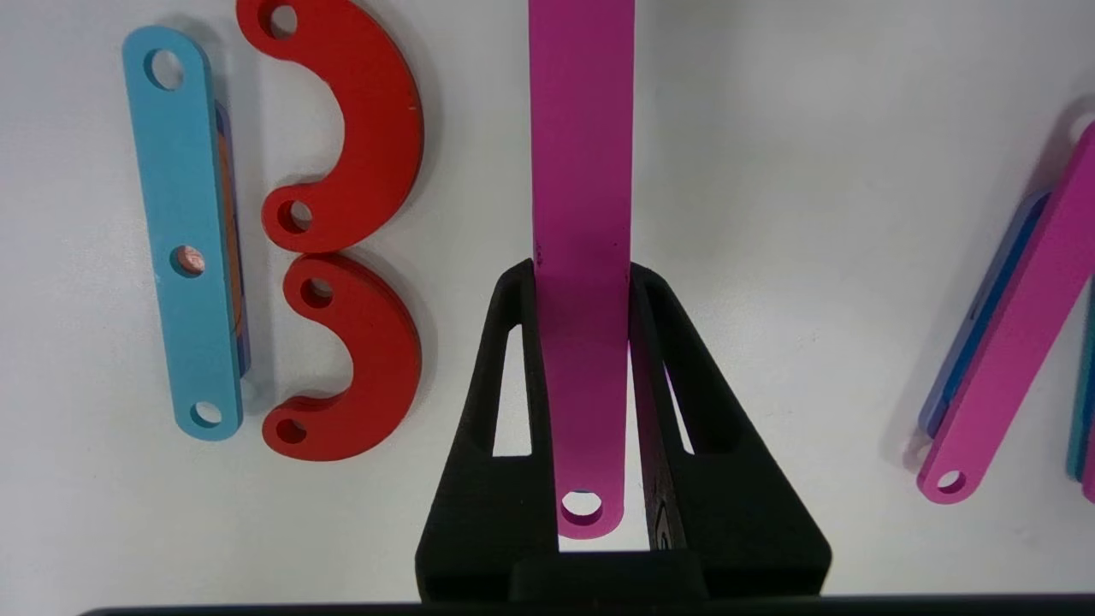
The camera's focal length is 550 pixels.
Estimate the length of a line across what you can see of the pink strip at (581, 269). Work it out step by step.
Real span ~ 2.0 cm
Edge pixels: (535, 269), (629, 269)
Apparent span = 629 - 535 = 94 px
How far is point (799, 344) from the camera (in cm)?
18.0
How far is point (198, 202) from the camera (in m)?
0.15
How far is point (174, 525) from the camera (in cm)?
20.1
